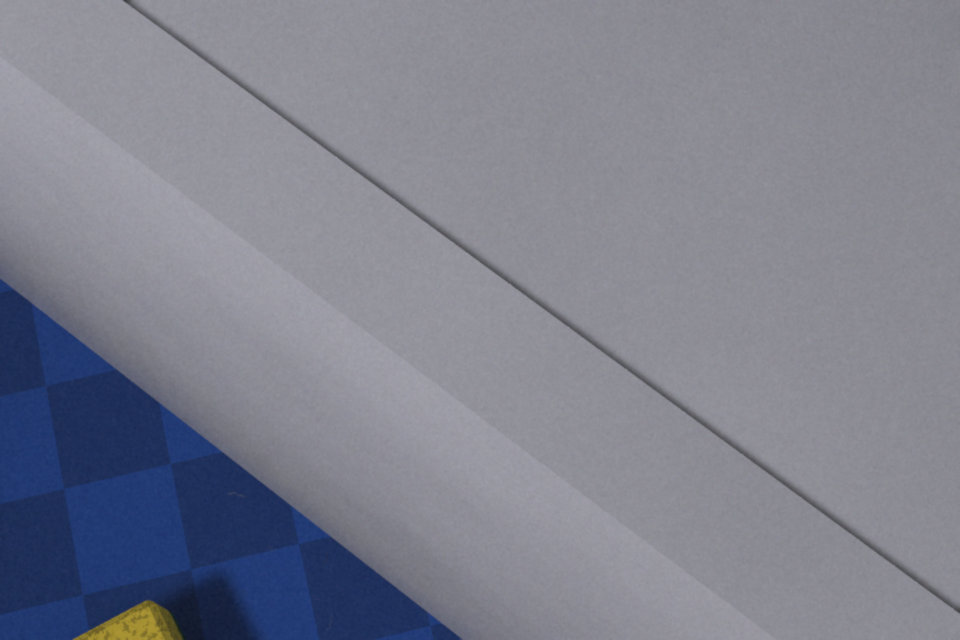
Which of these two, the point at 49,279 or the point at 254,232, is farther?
the point at 49,279

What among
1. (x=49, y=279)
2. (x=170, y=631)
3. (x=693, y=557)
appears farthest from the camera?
(x=170, y=631)

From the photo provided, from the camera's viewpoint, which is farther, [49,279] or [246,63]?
[49,279]

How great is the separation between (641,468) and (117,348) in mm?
305

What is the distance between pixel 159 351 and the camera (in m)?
0.403

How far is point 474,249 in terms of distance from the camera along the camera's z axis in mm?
206

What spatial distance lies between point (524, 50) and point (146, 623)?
0.330m

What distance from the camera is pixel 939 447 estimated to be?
0.655 feet

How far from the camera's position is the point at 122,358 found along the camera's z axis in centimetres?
50.0

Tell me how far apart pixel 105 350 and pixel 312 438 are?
0.640 ft

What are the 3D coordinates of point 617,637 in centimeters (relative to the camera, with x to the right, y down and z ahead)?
(2.2, 5.0, 28.4)

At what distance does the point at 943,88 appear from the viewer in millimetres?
211

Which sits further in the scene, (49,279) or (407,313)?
(49,279)

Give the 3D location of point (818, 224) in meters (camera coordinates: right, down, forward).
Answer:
(0.039, -0.011, 0.207)

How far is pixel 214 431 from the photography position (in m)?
0.498

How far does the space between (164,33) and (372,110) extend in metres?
0.027

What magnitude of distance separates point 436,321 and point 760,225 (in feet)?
0.128

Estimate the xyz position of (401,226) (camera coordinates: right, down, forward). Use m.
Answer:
(-0.009, -0.011, 0.207)

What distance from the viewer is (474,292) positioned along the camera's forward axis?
20.5 centimetres

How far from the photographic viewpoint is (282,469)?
0.450 meters

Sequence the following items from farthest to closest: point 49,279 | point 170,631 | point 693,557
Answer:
point 170,631, point 49,279, point 693,557

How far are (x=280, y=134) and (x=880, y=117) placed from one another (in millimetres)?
70

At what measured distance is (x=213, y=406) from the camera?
430mm
